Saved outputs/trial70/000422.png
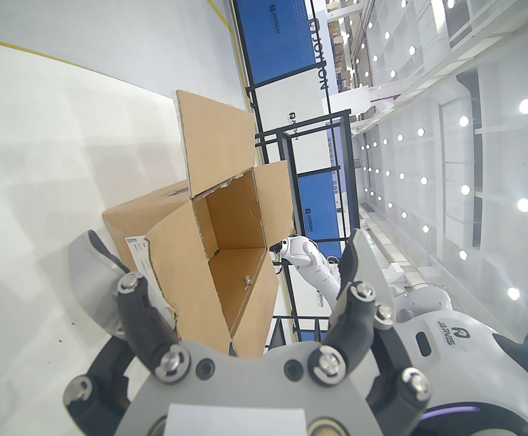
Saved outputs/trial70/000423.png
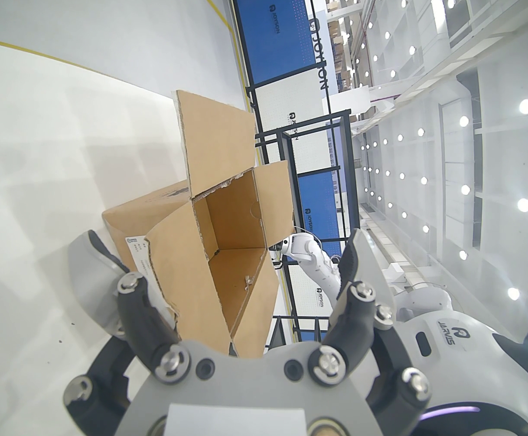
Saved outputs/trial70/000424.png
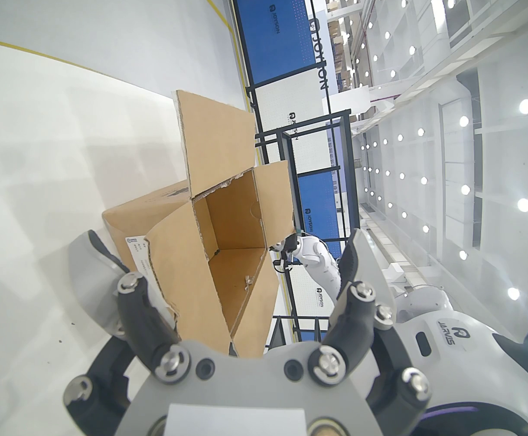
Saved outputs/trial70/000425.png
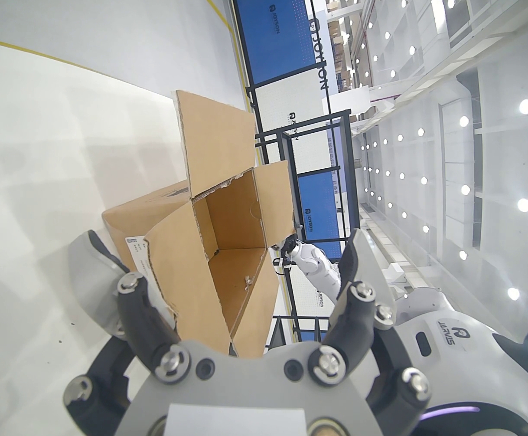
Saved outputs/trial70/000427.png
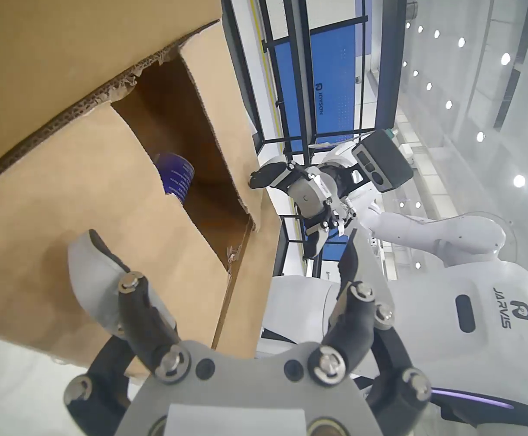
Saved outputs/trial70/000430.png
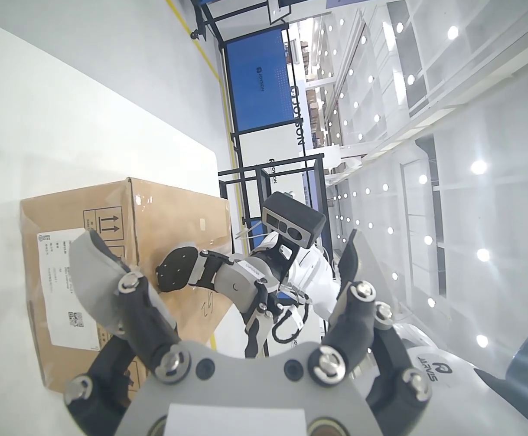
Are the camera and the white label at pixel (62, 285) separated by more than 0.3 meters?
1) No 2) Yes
1)
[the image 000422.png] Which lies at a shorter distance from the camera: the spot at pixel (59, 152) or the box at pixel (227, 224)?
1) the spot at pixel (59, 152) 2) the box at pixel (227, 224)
1)
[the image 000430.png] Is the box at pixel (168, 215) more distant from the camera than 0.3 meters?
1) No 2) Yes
1)
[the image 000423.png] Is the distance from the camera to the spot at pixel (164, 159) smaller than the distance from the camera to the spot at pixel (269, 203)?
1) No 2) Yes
2)
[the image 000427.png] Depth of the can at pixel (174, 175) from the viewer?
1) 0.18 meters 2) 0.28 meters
2)
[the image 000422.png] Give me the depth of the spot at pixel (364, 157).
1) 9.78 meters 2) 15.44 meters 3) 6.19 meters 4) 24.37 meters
3)
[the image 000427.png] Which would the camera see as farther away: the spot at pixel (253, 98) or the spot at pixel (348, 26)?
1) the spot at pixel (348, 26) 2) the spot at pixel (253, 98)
1)
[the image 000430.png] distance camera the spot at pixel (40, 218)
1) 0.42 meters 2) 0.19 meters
2)
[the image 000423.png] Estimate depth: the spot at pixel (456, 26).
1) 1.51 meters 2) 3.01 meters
2)
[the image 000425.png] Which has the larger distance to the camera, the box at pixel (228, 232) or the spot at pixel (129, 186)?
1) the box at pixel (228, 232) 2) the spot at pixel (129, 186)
1)
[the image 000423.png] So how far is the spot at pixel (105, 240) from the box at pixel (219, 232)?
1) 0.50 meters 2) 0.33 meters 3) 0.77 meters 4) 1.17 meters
2)
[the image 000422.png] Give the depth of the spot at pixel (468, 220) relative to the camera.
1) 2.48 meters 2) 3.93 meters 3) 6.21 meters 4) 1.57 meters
2)
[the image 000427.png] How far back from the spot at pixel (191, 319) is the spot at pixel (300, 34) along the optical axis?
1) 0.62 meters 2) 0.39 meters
1)
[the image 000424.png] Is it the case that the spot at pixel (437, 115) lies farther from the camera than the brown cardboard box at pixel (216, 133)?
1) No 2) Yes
2)
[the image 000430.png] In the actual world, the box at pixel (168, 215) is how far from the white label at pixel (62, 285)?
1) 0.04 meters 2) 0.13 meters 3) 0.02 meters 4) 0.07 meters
2)
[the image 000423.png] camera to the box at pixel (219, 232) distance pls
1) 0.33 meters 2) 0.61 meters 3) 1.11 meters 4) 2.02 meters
2)
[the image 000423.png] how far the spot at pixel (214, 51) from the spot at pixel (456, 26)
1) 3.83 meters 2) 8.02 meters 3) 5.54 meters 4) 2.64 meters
1)
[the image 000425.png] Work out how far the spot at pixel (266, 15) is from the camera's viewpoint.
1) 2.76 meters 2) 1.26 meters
1)
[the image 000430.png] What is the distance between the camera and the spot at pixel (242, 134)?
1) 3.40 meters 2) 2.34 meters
1)
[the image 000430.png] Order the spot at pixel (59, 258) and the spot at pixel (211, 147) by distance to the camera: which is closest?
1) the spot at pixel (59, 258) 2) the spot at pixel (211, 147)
1)
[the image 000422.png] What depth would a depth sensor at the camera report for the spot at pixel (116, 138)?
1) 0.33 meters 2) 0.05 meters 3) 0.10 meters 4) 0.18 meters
1)
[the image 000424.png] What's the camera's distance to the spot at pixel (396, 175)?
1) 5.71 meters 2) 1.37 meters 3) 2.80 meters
1)
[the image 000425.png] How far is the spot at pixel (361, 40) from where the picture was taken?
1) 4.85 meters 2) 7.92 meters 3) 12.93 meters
1)
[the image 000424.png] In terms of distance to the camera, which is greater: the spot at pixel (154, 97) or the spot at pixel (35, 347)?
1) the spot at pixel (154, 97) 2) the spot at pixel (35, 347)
1)
